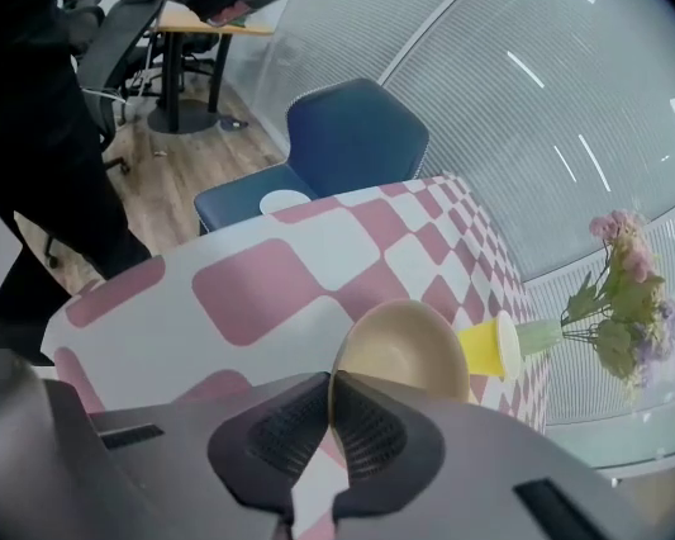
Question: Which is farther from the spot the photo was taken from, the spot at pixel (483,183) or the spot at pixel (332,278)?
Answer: The spot at pixel (483,183)

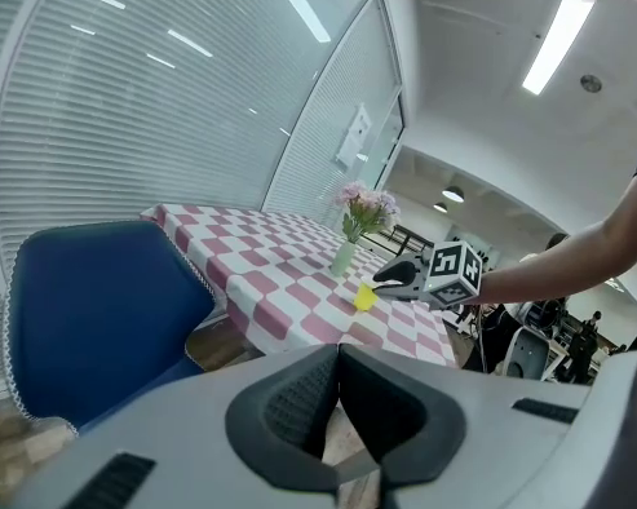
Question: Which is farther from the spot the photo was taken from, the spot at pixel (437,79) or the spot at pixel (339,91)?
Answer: The spot at pixel (437,79)

